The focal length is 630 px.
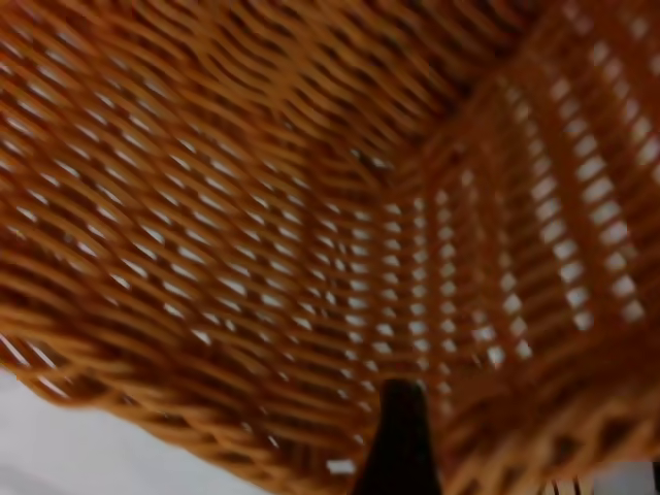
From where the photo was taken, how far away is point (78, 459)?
0.427 m

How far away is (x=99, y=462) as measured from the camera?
1.386 ft

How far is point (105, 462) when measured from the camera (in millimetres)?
420
